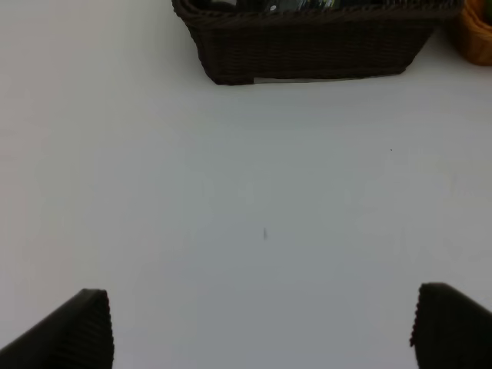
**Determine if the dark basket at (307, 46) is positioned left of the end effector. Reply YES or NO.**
NO

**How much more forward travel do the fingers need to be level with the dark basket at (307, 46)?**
approximately 0.415m

